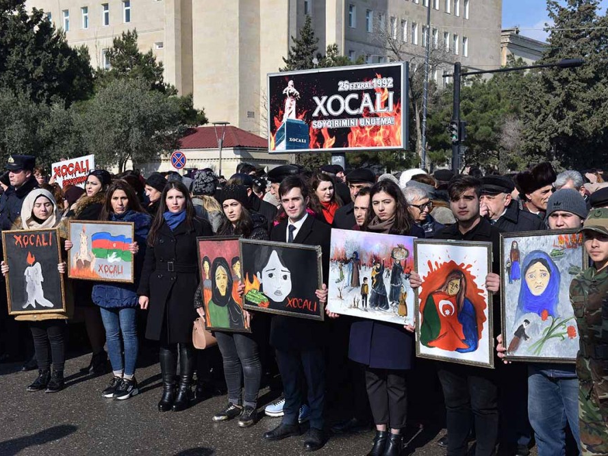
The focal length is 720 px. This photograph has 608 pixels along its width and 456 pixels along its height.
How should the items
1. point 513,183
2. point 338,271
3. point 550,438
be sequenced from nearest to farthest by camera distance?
point 550,438 → point 338,271 → point 513,183

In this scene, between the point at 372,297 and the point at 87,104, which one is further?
the point at 87,104

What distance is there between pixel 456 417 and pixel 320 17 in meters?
62.9

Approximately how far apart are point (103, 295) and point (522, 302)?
13.5 feet

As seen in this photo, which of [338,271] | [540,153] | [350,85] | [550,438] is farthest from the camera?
[540,153]

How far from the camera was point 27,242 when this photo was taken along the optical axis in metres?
7.21

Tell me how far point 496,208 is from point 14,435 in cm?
444

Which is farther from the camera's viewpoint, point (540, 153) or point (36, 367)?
point (540, 153)

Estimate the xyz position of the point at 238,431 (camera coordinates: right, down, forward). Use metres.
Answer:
(-0.56, 1.73, 6.14)

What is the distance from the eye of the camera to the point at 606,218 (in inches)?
152

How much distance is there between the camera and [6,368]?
8272mm

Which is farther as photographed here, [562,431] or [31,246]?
[31,246]

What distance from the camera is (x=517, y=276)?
458 cm

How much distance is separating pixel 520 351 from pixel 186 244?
321 cm

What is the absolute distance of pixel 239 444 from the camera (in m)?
5.82

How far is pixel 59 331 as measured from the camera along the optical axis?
7278mm

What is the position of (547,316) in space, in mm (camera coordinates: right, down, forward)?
(1513, 551, 4497)

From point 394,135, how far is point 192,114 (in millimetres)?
37902

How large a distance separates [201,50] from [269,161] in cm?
1457

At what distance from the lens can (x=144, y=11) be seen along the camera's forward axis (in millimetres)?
66958

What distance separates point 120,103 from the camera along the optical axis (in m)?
49.0

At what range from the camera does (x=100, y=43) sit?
230 ft

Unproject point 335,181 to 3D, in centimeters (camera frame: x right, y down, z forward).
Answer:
(37, -54, 849)
